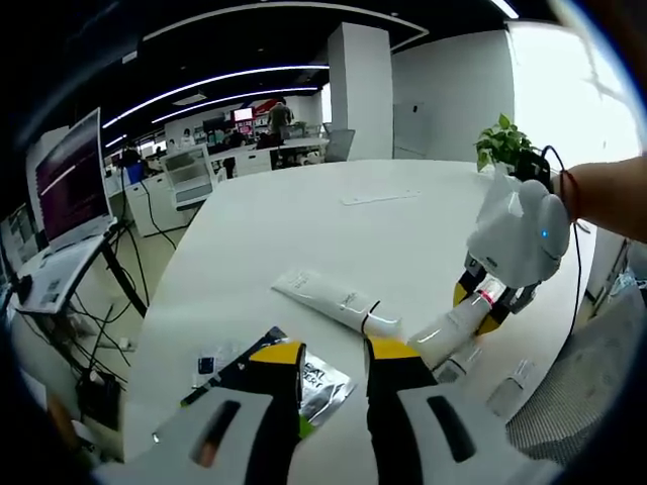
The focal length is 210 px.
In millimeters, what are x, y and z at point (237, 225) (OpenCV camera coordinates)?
(-226, -43, 500)

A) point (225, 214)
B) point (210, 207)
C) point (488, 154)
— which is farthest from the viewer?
point (488, 154)

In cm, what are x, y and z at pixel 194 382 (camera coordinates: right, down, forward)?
(-15.3, 16.1, 17.1)

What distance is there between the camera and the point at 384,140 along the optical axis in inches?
112.84

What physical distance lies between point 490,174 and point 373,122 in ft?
7.104

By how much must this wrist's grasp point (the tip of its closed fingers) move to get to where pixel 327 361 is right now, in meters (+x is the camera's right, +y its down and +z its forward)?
(0.002, 0.078, 0.082)

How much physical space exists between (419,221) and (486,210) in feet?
1.171

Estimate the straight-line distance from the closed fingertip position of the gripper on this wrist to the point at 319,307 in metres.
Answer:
0.140

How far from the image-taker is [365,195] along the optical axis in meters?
0.623

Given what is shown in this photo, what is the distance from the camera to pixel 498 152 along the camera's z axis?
71.6 centimetres

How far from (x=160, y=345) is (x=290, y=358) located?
264 mm

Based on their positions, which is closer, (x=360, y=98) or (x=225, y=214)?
(x=225, y=214)

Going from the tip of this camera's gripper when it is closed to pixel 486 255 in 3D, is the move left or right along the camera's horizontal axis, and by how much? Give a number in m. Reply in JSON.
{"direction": "right", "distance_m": 0.115}

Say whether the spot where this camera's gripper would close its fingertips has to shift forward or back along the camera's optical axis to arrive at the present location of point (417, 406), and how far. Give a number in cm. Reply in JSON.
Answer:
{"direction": "back", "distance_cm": 7.6}

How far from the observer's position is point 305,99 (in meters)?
4.740

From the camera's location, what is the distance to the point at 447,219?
1.563 feet

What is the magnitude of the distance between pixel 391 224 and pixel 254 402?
448mm

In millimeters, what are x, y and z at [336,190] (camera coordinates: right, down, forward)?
(29, -171, 679)

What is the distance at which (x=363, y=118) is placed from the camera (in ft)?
8.586

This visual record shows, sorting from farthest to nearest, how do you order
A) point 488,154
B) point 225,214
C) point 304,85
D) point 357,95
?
1. point 304,85
2. point 357,95
3. point 488,154
4. point 225,214

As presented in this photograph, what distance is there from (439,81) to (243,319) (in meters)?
3.688

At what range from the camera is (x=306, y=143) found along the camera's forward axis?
2.363 meters

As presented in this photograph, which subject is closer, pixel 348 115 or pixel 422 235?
pixel 422 235

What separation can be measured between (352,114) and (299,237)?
278.4 centimetres

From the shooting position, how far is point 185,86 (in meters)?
2.940

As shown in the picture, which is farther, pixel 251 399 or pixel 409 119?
pixel 409 119

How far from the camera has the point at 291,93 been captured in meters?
4.632
